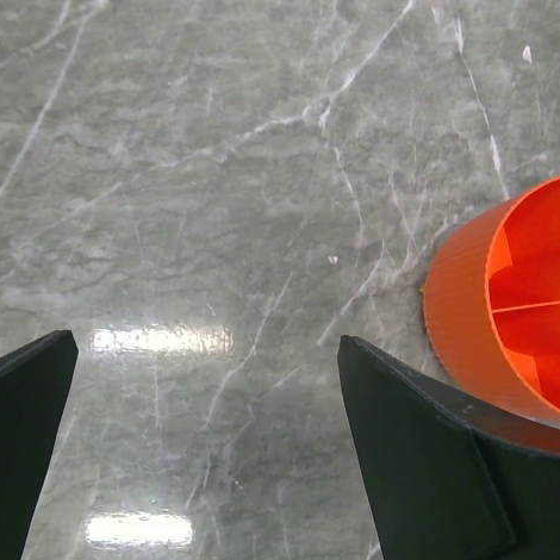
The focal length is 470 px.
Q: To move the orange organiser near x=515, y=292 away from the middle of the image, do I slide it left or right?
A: right
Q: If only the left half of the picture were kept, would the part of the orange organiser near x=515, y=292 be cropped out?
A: yes
